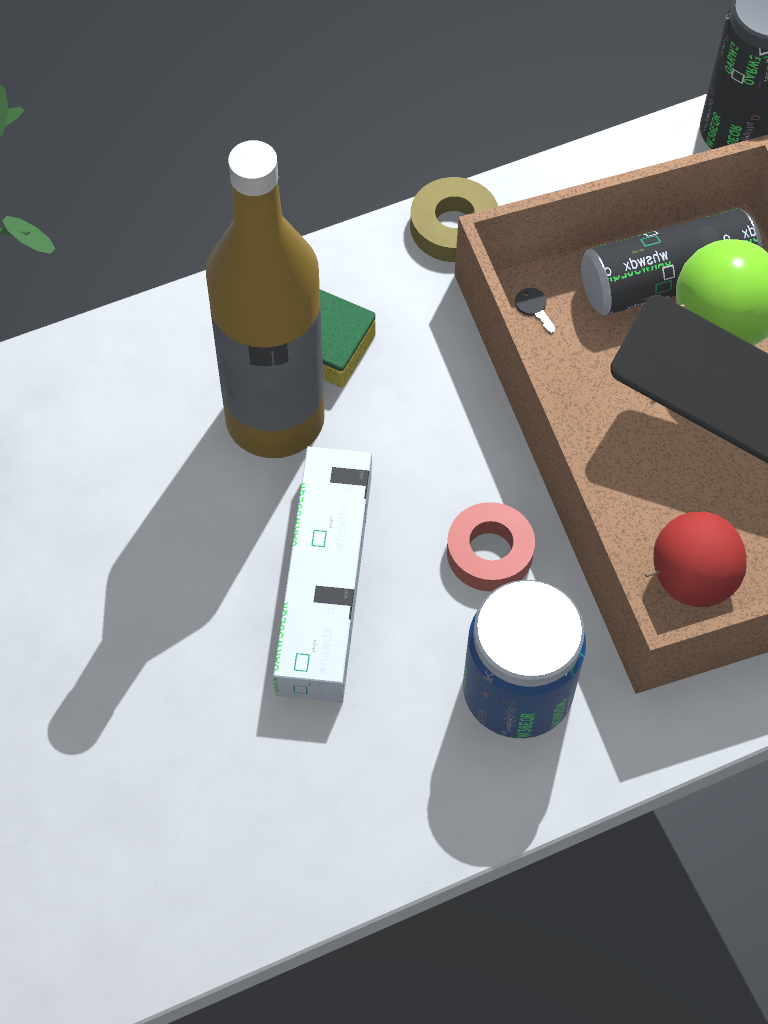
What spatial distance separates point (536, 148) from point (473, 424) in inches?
44.32

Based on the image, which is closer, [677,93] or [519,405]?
[519,405]

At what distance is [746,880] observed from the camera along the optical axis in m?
1.926

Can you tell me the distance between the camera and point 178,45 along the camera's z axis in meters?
2.484

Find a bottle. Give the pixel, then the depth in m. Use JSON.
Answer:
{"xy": [266, 315], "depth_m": 1.187}

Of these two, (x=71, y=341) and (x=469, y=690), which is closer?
(x=469, y=690)

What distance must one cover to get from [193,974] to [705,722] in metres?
0.390

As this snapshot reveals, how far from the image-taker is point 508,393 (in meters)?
1.371

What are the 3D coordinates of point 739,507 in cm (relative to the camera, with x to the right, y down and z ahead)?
(26.4, -0.3, 133.1)

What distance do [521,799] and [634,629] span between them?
13.9 cm

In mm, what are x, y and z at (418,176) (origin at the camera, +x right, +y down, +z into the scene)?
(46, -445, 2378)

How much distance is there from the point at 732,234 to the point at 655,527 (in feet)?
0.802

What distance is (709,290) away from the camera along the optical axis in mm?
1318

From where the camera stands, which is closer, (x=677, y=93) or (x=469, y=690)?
(x=469, y=690)

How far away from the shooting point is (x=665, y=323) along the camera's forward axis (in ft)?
4.320

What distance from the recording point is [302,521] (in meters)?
1.285

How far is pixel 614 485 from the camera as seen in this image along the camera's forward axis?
1.339 metres

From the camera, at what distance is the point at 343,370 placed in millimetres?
1362
